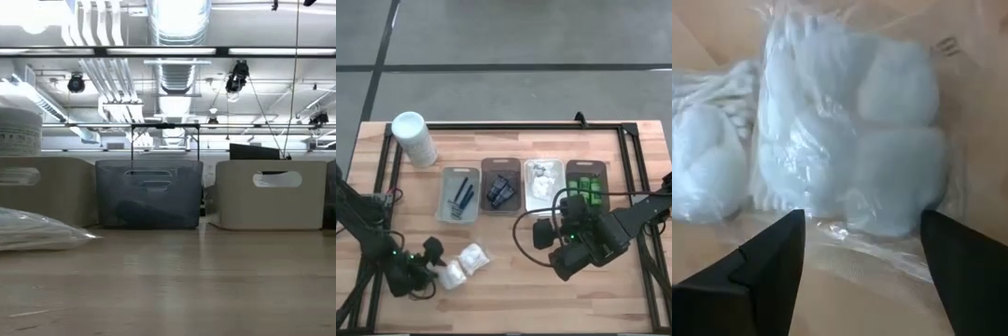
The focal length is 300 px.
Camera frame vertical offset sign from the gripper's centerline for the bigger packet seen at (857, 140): up
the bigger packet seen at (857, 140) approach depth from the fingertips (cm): 1
